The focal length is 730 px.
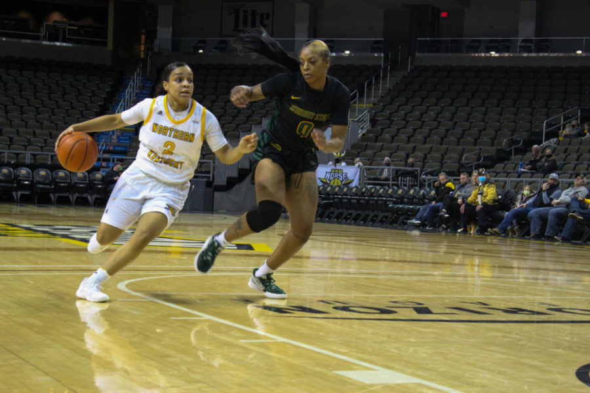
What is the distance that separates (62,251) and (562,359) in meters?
5.19

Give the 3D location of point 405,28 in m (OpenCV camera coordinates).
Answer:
(4.50, -6.85, 29.70)

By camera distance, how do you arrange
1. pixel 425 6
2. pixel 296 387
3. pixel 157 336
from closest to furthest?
pixel 296 387 → pixel 157 336 → pixel 425 6

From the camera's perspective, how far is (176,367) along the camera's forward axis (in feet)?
8.70

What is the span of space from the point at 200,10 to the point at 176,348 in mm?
31713

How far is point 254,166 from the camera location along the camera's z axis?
16.5 ft

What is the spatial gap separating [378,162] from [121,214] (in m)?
16.3

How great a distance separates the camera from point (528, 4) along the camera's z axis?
27.6 metres

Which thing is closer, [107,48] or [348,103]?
[348,103]

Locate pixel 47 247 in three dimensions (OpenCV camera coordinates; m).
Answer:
(-2.52, 0.52, 7.41)

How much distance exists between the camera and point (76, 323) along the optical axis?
3.46m

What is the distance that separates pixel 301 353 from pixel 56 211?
46.9 feet

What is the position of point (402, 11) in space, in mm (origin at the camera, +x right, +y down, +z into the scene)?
(4395, -7593, 29875)

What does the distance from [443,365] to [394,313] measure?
1.39m

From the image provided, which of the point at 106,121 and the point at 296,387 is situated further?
the point at 106,121

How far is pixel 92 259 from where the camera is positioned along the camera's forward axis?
644cm

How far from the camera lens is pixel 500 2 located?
94.6 ft

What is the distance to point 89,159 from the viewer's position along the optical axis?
5.12 metres

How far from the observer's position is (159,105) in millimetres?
4672

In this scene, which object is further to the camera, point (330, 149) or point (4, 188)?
point (4, 188)

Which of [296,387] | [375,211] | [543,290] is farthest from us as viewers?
[375,211]

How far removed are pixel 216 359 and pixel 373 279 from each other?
3426mm

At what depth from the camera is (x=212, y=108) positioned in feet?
87.5
